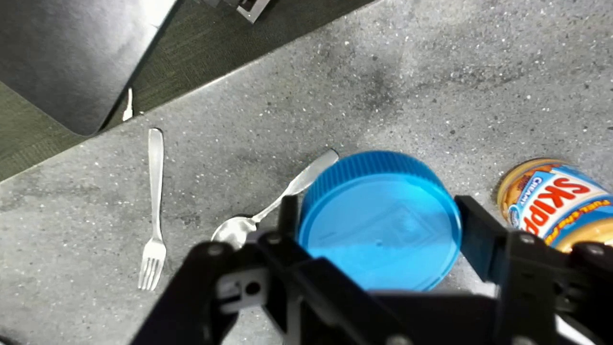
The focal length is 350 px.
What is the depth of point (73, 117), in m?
0.337
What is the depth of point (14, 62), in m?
0.319
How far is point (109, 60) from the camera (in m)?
0.311
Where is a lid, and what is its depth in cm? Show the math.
Location: (381, 229)
Edges: (317, 177), (453, 263)
Apparent size = sqrt((453 - 317)^2 + (263 - 177)^2) = 161 px
Real size: about 6.9 cm
Depth = focal length * real size / apparent size = 350 * 6.9 / 161 = 15.0 cm
